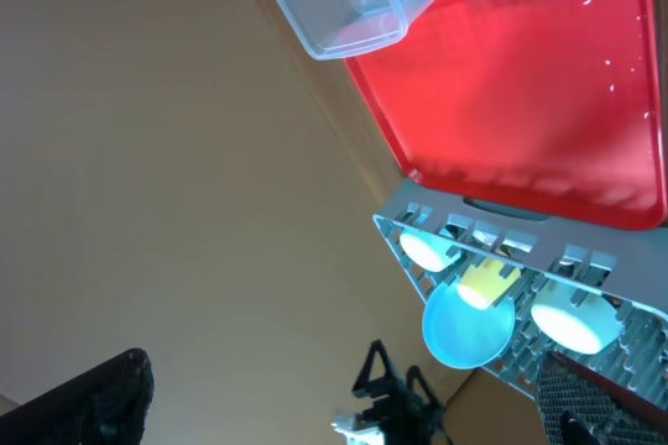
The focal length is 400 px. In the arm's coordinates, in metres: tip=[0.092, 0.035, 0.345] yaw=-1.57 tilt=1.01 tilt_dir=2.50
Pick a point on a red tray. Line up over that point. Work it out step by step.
Red tray: at (511, 93)
Spot straight below the gripper: above the image
Error right in the image ≈ -0.073 m
Error up in the image ≈ -0.261 m
Image right, in the arm's axes = (cos(yaw), sin(yaw)) = (cos(-1.57), sin(-1.57)) = (0.001, -1.000)
Image up, in the arm's axes = (-sin(yaw), cos(yaw)) = (1.000, 0.001)
Move = error right · image right + error up · image up = -0.073 · (0.001, -1.000) + (-0.261) · (1.000, 0.001) = (-0.261, 0.073) m
Goal = tip + move = (0.092, 0.035) + (-0.261, 0.073) = (-0.169, 0.108) m
Distance to move = √((-0.261)² + 0.073²) = 0.271 m
Lined up to begin with (within 0.02 m)? 0.271 ≥ 0.02, so no
